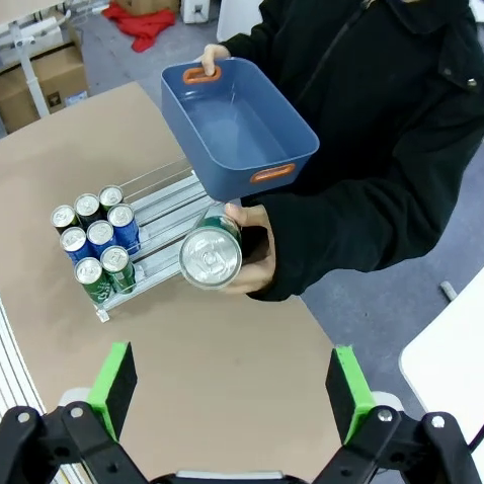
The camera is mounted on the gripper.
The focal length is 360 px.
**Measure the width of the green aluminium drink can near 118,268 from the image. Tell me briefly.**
Just about 0.049 m.

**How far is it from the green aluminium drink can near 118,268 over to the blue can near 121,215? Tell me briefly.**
Estimated: 0.112 m.

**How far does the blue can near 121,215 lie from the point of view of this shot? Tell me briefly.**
Estimated at 0.685 m.

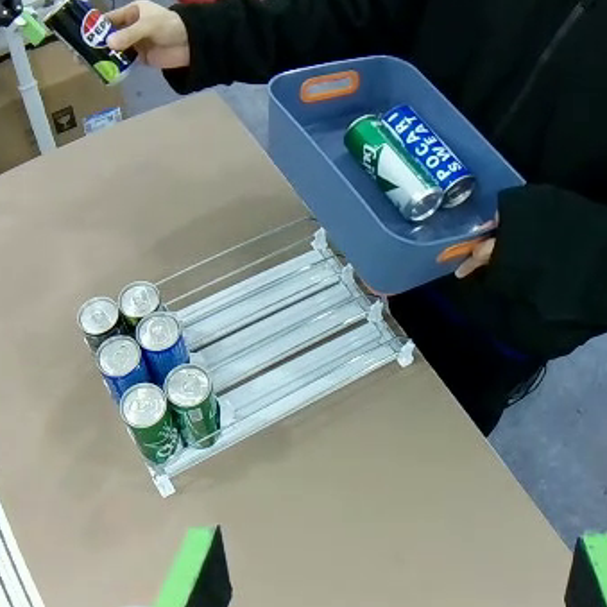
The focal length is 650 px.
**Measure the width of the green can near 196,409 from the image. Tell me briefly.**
Just about 0.047 m.

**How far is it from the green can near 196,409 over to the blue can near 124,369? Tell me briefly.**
Estimated: 0.093 m.

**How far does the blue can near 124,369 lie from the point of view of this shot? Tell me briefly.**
Estimated at 0.670 m.

